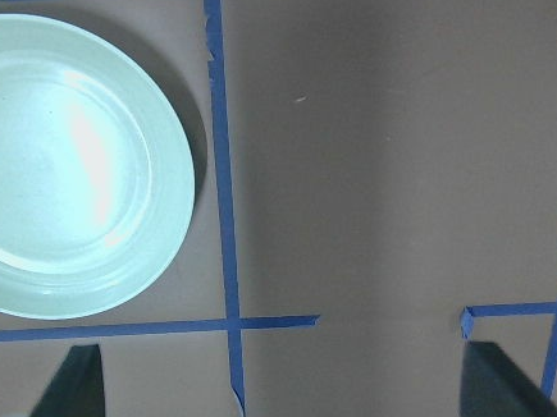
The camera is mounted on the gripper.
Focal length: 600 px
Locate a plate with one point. (30, 161)
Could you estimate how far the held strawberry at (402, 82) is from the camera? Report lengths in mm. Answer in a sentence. I don't see a held strawberry.
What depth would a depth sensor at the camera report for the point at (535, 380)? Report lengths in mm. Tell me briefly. Depth: 471 mm.
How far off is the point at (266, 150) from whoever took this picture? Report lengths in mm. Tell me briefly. Depth: 384 mm.
